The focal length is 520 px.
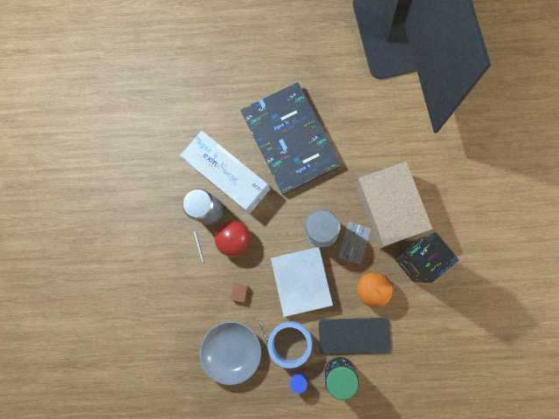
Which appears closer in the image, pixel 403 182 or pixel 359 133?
pixel 403 182

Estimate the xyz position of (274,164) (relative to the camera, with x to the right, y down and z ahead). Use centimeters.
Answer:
(-1.0, -10.2, 118.7)

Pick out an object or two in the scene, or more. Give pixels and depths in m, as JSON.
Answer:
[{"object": "bowl", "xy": [230, 353], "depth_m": 1.163}, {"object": "block", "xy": [239, 292], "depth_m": 1.161}, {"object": "jar", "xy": [341, 378], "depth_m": 1.016}]

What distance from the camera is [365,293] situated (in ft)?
3.595

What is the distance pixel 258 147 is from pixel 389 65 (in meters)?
0.363

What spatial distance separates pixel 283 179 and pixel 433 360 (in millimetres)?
521

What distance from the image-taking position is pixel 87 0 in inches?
51.48

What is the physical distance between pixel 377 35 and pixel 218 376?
0.864m

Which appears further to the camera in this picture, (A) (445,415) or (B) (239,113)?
(B) (239,113)

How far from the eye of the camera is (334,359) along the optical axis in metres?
1.123

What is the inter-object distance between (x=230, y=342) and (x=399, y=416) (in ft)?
1.326

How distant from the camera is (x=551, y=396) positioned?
109.7 cm

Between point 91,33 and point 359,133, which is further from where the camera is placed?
point 91,33

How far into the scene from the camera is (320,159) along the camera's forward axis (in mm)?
1180

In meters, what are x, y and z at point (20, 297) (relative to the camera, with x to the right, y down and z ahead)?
(-0.590, 0.200, 1.222)

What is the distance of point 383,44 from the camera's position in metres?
1.222

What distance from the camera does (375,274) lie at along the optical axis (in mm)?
1109

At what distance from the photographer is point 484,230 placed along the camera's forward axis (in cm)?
115.6
